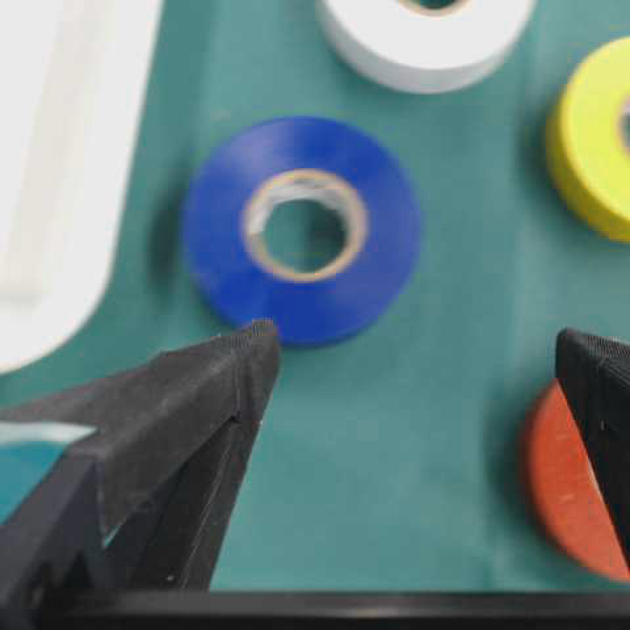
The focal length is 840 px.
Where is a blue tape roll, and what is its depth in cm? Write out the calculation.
Location: (284, 158)
Edge pixels: (190, 188), (411, 267)
Apparent size = √((411 − 190)² + (267 − 188)²) = 235 px
Actual size ≈ 7.3 cm
Distance = focal length × actual size ÷ apparent size = 840 × 7.3 ÷ 235 = 26.1 cm
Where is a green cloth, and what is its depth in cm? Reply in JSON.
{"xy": [383, 479], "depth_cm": 26.8}
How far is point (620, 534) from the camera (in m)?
0.141
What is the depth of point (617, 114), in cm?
29.4
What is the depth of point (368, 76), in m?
0.299
